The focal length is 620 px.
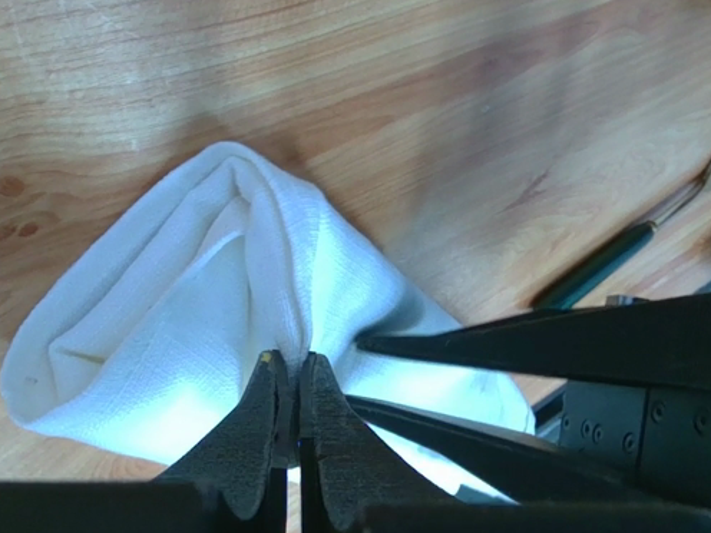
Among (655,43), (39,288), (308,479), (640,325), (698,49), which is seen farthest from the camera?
(698,49)

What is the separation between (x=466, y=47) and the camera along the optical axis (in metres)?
0.185

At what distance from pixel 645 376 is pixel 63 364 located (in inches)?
5.56

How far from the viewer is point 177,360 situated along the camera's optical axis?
147 mm

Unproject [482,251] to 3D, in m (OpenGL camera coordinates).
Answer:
(0.051, 0.006, -0.261)

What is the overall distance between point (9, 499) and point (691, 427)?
0.164 metres

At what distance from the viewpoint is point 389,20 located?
16.1cm

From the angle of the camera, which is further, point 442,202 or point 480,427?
point 442,202

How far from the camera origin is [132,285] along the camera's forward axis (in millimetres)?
145

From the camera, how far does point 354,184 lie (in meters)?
0.188

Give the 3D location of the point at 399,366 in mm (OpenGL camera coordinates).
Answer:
(14, -33, -205)

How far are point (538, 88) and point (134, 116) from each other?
14.4 centimetres

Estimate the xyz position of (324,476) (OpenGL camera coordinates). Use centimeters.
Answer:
(-0.4, -2.6, -7.7)

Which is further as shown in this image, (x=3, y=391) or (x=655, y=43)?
(x=655, y=43)

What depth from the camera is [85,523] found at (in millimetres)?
30

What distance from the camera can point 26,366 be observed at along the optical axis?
0.140m

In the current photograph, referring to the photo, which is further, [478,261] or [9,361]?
[478,261]

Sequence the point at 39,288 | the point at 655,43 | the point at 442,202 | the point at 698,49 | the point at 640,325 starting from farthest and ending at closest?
the point at 698,49
the point at 655,43
the point at 442,202
the point at 640,325
the point at 39,288

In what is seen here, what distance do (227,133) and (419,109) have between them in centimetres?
6.4

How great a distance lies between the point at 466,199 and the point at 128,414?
0.467 ft

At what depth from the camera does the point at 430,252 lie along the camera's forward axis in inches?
9.26

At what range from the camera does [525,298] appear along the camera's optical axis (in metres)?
0.315

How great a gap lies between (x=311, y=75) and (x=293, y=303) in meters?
0.057
